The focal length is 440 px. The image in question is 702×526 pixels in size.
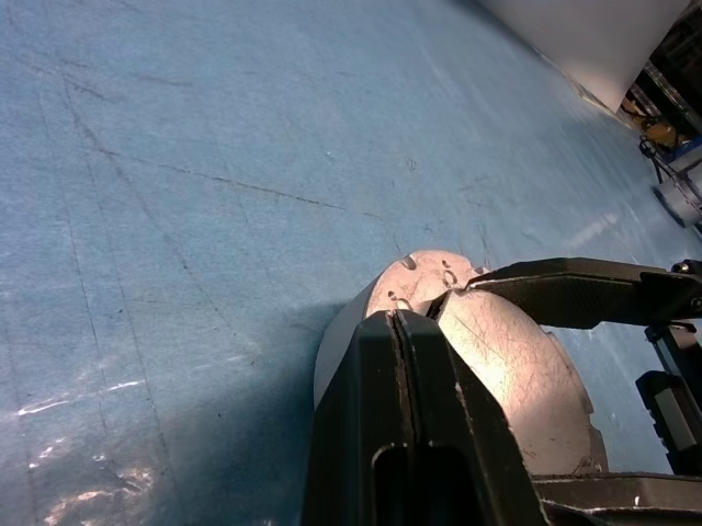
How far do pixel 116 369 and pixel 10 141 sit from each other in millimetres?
70

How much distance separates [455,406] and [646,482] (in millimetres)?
62

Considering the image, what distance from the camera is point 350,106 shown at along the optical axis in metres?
0.235

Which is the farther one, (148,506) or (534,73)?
(534,73)

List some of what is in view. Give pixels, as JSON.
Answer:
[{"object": "motor housing", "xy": [335, 351]}]

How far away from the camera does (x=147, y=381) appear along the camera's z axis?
10.6 centimetres

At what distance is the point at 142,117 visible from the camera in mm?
146

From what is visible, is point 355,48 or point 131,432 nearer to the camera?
point 131,432

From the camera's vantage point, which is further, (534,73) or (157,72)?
(534,73)

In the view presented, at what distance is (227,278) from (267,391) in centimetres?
3.7

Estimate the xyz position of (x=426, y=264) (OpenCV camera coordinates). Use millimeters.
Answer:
(23, -1, 133)

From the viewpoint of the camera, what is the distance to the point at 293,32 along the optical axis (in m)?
0.241

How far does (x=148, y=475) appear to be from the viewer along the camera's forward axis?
0.315 feet

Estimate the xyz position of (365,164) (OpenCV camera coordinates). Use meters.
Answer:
(0.007, -0.051, 0.216)

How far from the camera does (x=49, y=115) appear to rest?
0.126 meters

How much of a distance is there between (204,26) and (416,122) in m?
0.138

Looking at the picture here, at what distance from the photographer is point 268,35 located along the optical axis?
0.223 metres

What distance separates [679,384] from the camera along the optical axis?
14.4 cm
